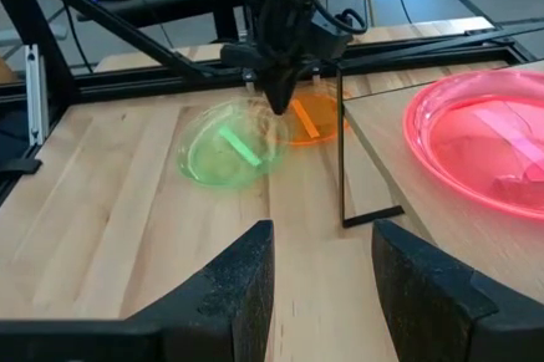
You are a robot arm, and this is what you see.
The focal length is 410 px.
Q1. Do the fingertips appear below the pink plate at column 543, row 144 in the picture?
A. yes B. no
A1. A.

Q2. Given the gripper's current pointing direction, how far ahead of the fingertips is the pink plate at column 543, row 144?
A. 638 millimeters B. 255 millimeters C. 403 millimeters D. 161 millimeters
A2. D.

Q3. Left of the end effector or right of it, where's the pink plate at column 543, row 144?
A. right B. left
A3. A.

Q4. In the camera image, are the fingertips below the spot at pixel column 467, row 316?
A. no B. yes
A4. A.

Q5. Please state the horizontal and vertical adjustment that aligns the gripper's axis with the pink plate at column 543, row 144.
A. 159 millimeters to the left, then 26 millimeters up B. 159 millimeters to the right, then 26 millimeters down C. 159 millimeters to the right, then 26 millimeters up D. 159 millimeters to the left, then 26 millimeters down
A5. B.

